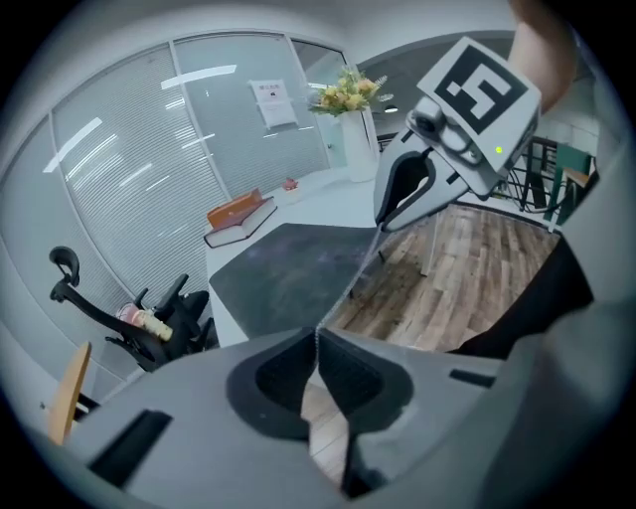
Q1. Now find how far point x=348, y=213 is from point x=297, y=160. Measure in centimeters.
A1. 129.1 centimeters

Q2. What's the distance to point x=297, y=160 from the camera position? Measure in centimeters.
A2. 127.2 centimeters

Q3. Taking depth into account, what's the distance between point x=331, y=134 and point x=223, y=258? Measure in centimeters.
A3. 184.7 centimeters

